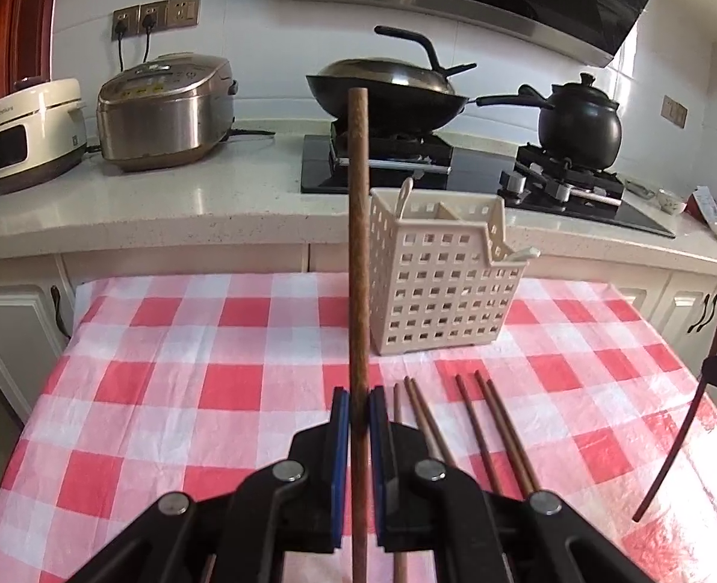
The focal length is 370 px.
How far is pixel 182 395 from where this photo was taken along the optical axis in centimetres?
30.1

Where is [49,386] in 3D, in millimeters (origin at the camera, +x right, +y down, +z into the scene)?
(-319, 93, 275)

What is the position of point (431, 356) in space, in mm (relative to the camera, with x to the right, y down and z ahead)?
(76, 67, 375)

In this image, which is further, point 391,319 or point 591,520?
point 391,319

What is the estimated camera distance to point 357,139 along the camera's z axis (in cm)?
11.7

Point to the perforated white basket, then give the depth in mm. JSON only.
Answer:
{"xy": [439, 285], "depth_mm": 334}

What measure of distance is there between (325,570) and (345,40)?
3.366 feet

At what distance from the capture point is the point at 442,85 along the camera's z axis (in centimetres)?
56.9

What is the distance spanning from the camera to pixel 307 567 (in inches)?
7.46

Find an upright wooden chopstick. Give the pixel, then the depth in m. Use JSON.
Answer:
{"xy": [358, 273], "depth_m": 0.124}

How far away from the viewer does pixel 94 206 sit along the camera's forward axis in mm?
437

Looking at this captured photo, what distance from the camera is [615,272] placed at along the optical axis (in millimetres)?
559

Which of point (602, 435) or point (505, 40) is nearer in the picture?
point (602, 435)

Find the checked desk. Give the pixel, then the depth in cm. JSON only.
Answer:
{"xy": [180, 394], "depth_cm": 30.1}

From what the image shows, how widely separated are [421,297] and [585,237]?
0.335m

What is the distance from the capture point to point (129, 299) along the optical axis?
411 millimetres

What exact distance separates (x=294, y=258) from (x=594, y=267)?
491 millimetres

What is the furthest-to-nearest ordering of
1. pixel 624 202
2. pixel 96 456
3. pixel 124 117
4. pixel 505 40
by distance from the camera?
pixel 505 40
pixel 624 202
pixel 124 117
pixel 96 456

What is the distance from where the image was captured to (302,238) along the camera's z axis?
1.438 feet

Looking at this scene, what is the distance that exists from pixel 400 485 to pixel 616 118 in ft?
2.971
